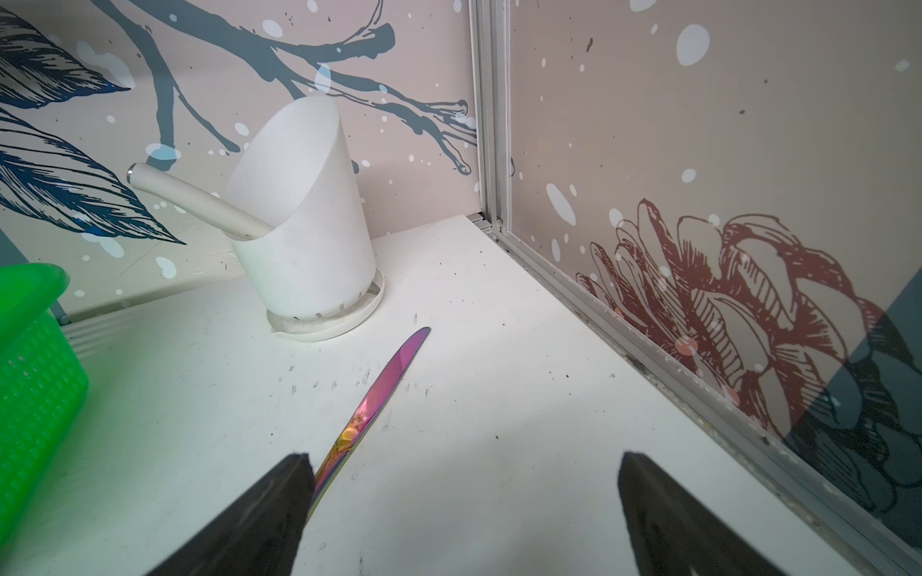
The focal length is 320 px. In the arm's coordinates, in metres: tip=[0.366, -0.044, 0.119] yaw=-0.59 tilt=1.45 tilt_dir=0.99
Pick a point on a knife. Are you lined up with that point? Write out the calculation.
Knife: at (385, 383)
Where the gripper would land, going straight down: below the picture
Gap right in the picture ~ -0.070 m
Gap up in the picture ~ 0.126 m
Picture right, in the arm's axes = (cos(yaw), sin(yaw)) = (cos(-0.59), sin(-0.59)) = (0.831, -0.556)
Picture up, in the arm's axes = (-sin(yaw), cos(yaw)) = (0.556, 0.831)
Move = gap right * picture right + gap up * picture up = -0.070 * (0.831, -0.556) + 0.126 * (0.556, 0.831) = (0.012, 0.144) m
Goal = tip + move = (0.366, -0.044) + (0.012, 0.144) = (0.378, 0.100) m
Distance to move = sqrt(0.012**2 + 0.144**2) = 0.144 m
Lined up (within 0.02 m)? 0.144 >= 0.02, so no
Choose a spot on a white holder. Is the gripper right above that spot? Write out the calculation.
White holder: at (304, 240)
Where the gripper would land, going straight down: below the picture
Gap right in the picture ~ -0.129 m
Gap up in the picture ~ 0.183 m
Picture right, in the arm's axes = (cos(yaw), sin(yaw)) = (cos(-0.59), sin(-0.59)) = (0.831, -0.556)
Picture up, in the arm's axes = (-sin(yaw), cos(yaw)) = (0.556, 0.831)
Move = gap right * picture right + gap up * picture up = -0.129 * (0.831, -0.556) + 0.183 * (0.556, 0.831) = (-0.005, 0.224) m
Goal = tip + move = (0.366, -0.044) + (-0.005, 0.224) = (0.361, 0.180) m
Distance to move = sqrt((-0.005)**2 + 0.224**2) = 0.224 m
Lined up (within 0.02 m)? 0.224 >= 0.02, so no
